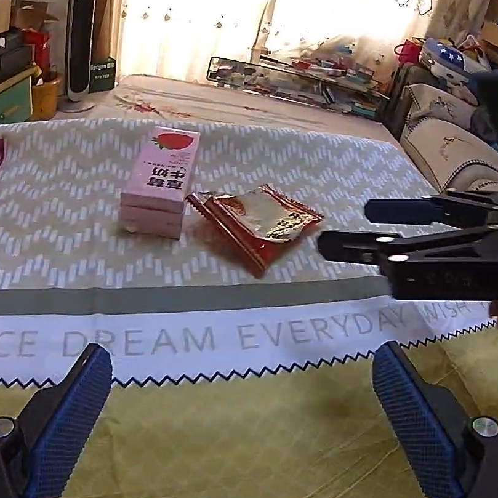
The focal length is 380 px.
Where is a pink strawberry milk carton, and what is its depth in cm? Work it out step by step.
Location: (153, 197)
Edges: (130, 176), (190, 186)
Span in pixels = √((190 - 130)² + (186 - 176)²) = 61 px
Real span ≈ 4.8 cm
Depth = focal length × real span / span in pixels = 380 × 4.8 / 61 = 29.9 cm
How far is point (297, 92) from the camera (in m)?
2.373
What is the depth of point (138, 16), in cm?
229.5
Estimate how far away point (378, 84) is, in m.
2.468
